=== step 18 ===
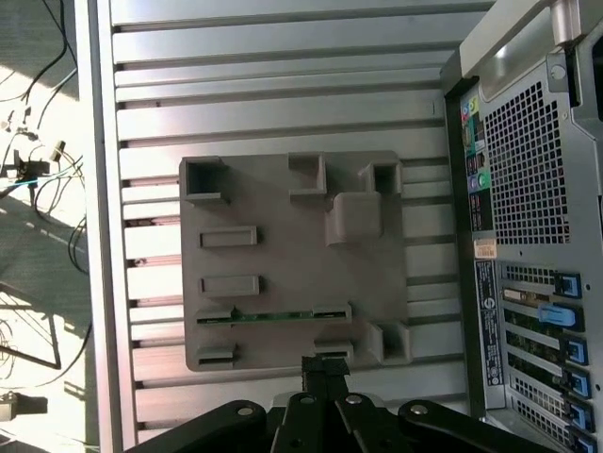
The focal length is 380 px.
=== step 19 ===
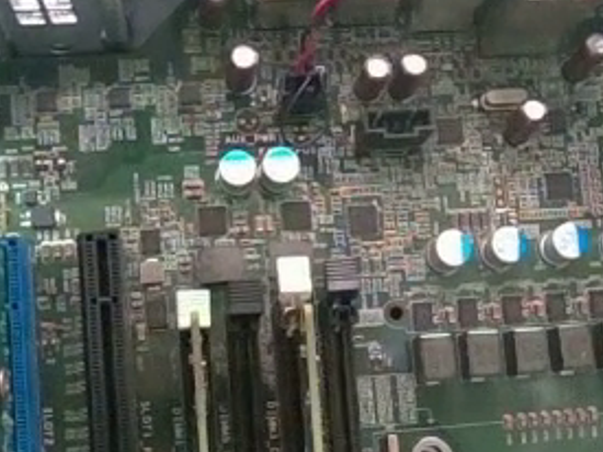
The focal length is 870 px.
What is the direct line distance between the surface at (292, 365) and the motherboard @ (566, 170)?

79 mm

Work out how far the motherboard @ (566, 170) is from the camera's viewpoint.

204 mm

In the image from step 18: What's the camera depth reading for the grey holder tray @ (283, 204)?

365 mm

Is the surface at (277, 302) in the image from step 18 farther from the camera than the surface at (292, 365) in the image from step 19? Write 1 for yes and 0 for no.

1

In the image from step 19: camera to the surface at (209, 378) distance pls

186 mm

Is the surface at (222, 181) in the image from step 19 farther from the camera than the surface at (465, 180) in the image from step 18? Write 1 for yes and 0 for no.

0

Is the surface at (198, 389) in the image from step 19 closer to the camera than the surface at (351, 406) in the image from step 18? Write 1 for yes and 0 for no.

0

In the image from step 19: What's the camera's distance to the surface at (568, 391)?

193 mm

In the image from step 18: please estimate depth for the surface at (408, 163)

377 mm

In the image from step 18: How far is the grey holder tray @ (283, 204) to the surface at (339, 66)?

153 mm

